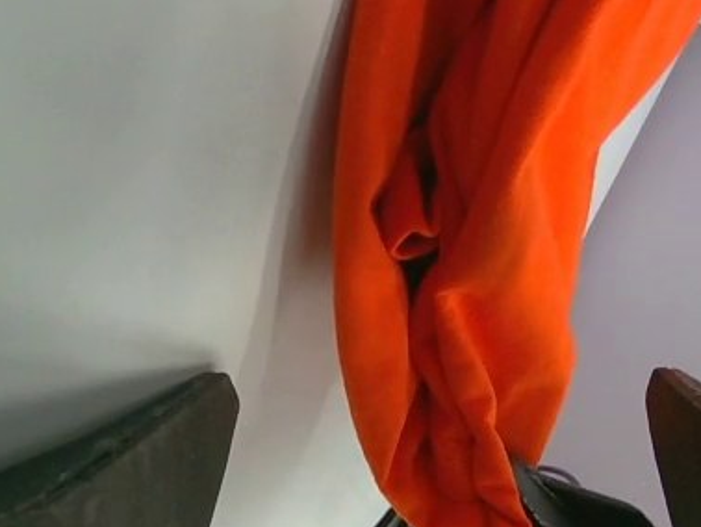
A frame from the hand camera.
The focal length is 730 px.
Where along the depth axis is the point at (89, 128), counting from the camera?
I'd say 90 mm.
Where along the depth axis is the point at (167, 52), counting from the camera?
I'd say 94 mm.
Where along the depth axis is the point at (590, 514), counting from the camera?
I'd say 197 mm.
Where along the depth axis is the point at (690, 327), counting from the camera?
I'd say 826 mm.
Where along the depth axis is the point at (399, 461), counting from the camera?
I'd say 166 mm.
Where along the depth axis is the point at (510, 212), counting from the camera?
I'd say 132 mm.
